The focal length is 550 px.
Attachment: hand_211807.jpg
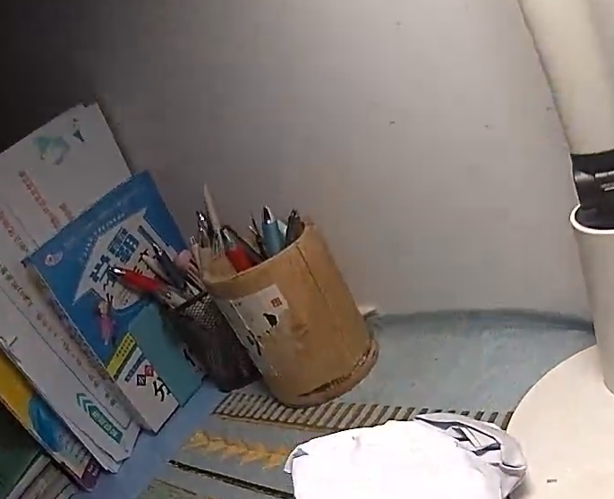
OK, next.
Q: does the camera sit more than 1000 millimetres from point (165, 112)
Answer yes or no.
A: no
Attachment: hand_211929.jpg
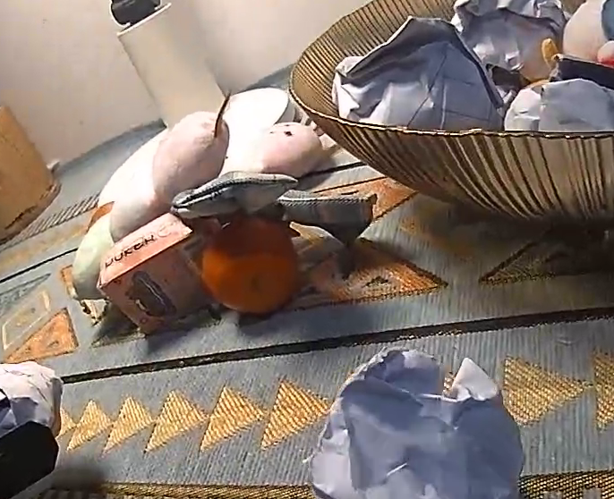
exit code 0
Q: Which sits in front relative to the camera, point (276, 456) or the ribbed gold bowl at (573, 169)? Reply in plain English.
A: Of the ribbed gold bowl at (573, 169) and point (276, 456), the one nearer the lens is the ribbed gold bowl at (573, 169).
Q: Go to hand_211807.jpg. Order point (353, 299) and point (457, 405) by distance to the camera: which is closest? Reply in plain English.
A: Point (353, 299) and point (457, 405) differ in depth, and the closer of them is point (457, 405).
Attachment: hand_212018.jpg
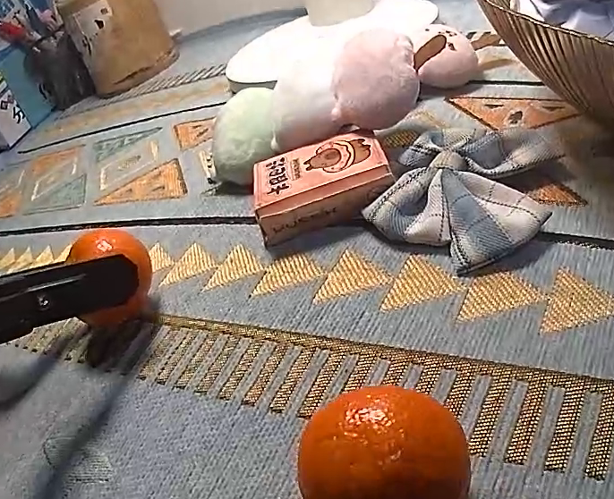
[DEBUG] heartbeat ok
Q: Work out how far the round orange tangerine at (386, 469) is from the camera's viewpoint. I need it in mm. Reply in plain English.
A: The round orange tangerine at (386, 469) appears at a camera distance of 100 millimetres.
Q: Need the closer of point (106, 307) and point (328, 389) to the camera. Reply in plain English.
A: Comparing how far point (106, 307) and point (328, 389) are from the camera, the nearer is point (328, 389).
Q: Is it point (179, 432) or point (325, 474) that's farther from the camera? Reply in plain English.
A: Of the pair point (179, 432) and point (325, 474), the one farther out is point (179, 432).
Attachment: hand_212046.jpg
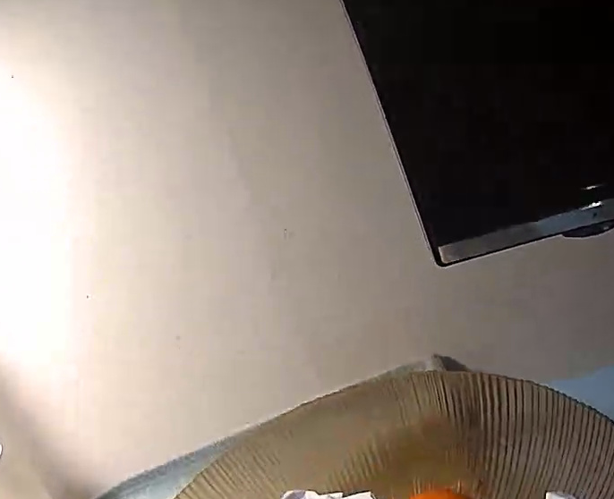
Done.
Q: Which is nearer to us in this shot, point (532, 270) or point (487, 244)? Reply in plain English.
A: Between point (532, 270) and point (487, 244), the one that comes first in depth is point (487, 244).
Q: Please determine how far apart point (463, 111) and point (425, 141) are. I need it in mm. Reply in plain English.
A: A straight line from point (463, 111) to point (425, 141) would be 17 millimetres long.
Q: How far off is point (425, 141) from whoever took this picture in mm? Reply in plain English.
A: Point (425, 141) lies at roughly 184 millimetres from the camera.
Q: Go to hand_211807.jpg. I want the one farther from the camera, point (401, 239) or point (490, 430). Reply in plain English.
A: Of point (401, 239) and point (490, 430), the more remote from the camera is point (401, 239).
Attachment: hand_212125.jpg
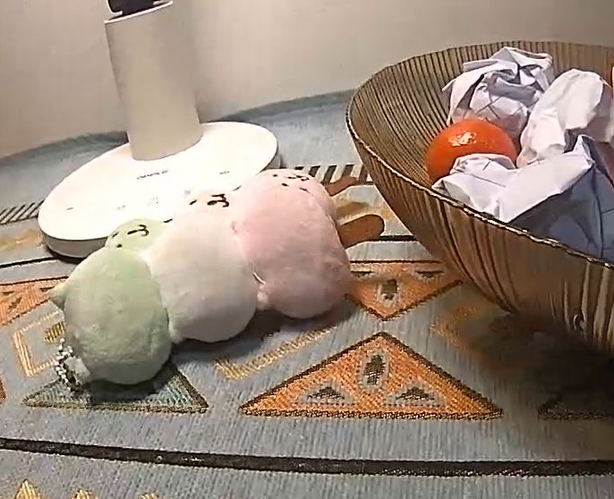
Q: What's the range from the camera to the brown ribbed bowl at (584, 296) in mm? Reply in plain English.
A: The camera is separated from the brown ribbed bowl at (584, 296) by 117 millimetres.
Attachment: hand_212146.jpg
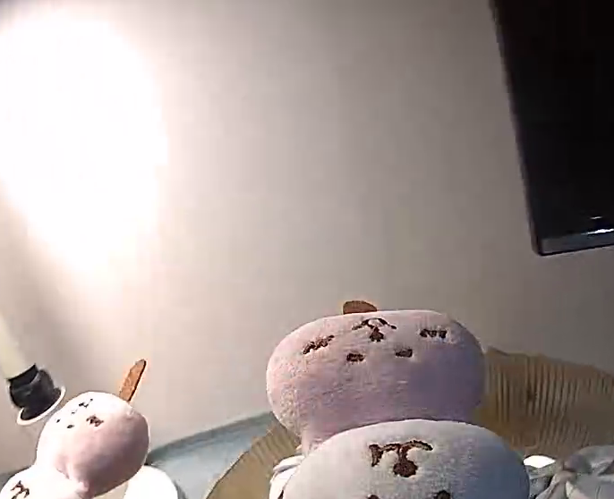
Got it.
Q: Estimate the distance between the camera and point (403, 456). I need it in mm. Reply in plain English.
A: The range from the camera to point (403, 456) is 101 millimetres.
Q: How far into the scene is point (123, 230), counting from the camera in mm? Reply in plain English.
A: Point (123, 230) lies at roughly 393 millimetres from the camera.
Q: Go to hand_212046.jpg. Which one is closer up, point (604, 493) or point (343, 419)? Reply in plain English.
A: Of point (604, 493) and point (343, 419), nearest the camera position is point (604, 493).
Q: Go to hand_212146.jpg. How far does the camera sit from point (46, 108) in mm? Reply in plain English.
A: In camera coordinates, point (46, 108) has a depth of 369 millimetres.
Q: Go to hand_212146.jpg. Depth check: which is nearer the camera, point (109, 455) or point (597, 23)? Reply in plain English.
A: Of point (109, 455) and point (597, 23), the one in front from the camera's view is point (109, 455).
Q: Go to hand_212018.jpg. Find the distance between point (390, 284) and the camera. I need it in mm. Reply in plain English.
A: Point (390, 284) lies at roughly 189 millimetres from the camera.
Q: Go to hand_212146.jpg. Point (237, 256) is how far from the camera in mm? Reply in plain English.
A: From the lens, point (237, 256) is about 389 millimetres away.
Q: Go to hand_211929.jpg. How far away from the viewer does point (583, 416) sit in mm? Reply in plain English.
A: The depth of point (583, 416) is 135 millimetres.
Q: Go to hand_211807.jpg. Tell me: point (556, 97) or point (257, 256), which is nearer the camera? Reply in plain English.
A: Checking point (556, 97) against point (257, 256), the one with less depth is point (556, 97).
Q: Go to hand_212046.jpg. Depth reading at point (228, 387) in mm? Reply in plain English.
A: The distance between the camera and point (228, 387) comes out to 369 millimetres.
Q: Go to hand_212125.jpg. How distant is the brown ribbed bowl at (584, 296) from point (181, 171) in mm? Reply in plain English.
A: Measured point to point, point (181, 171) and the brown ribbed bowl at (584, 296) are 265 millimetres apart.
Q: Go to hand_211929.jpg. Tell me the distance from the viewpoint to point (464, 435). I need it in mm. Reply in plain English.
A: The camera is separated from point (464, 435) by 100 millimetres.
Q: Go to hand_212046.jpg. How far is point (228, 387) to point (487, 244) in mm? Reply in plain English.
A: The direct distance between point (228, 387) and point (487, 244) works out to 232 millimetres.
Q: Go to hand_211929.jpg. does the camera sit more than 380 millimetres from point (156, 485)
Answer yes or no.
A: no
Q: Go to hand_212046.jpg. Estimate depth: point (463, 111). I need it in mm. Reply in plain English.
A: Measured from the camera, point (463, 111) is 176 millimetres away.
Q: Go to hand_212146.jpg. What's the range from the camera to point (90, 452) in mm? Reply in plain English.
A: Relative to the camera, point (90, 452) sits at a depth of 172 millimetres.
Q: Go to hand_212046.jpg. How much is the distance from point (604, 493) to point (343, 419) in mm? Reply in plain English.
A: Straight-line distance, point (604, 493) to point (343, 419): 151 millimetres.
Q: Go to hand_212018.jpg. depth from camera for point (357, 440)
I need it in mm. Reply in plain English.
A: Seen from the camera, point (357, 440) lies at a depth of 104 millimetres.
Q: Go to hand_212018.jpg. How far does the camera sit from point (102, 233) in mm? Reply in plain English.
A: Along the camera's viewing axis, point (102, 233) is 210 millimetres out.
